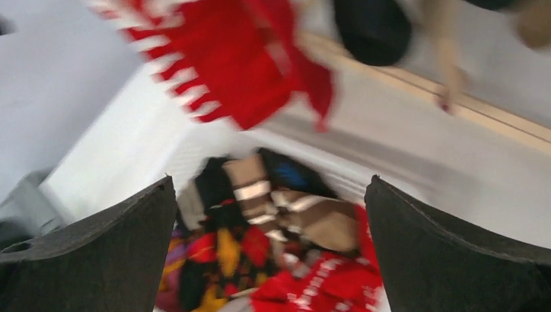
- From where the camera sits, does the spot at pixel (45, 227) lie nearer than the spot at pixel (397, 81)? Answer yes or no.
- No
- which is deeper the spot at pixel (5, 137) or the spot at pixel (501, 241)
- Between the spot at pixel (5, 137) and the spot at pixel (501, 241), the greater distance from the camera belongs to the spot at pixel (5, 137).
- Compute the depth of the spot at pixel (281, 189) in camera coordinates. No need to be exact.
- The estimated depth of the spot at pixel (281, 189) from the camera is 38 cm.
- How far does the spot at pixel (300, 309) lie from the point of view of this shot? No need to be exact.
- The distance between the lens and the spot at pixel (300, 309) is 32 cm.
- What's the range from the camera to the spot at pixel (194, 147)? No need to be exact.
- The spot at pixel (194, 147) sits 49 cm from the camera.
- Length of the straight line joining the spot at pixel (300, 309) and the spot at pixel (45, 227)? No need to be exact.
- The distance of the spot at pixel (300, 309) from the spot at pixel (45, 227) is about 55 cm.
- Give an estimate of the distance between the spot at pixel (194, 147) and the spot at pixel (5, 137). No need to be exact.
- The 3D distance between the spot at pixel (194, 147) and the spot at pixel (5, 137) comes to 49 cm.
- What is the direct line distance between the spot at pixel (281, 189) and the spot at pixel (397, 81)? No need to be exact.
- The actual distance between the spot at pixel (281, 189) and the spot at pixel (397, 81) is close to 25 cm.
